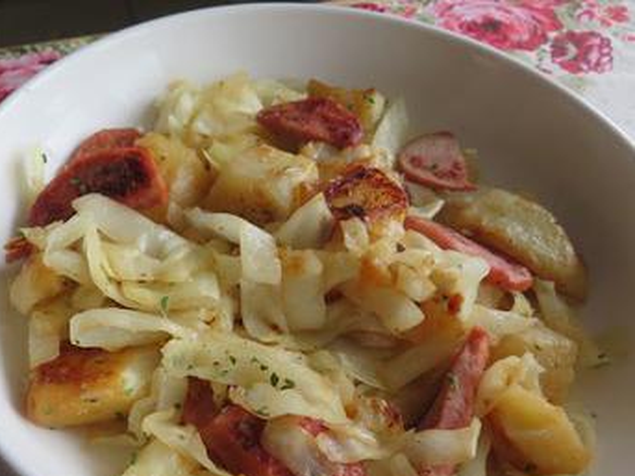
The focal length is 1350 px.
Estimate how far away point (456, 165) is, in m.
0.42
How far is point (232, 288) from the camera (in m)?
0.37
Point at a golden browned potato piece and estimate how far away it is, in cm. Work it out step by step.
Location: (521, 236)
Endpoints: (456, 199), (585, 276)
Span in the image = sqrt((585 - 456)^2 + (276 - 199)^2) = 150 px
Real span: about 4.4 cm
Depth = focal length * real span / span in the image = 1350 * 4.4 / 150 = 39.6 cm
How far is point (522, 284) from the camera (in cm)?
38.1
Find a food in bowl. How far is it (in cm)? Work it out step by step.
Location: (300, 319)
Endpoints: (17, 236), (589, 425)
Span in the image = sqrt((589 - 17)^2 + (425 - 236)^2) = 602 px
Real span: about 16.1 cm
Depth = focal length * real span / span in the image = 1350 * 16.1 / 602 = 36.1 cm
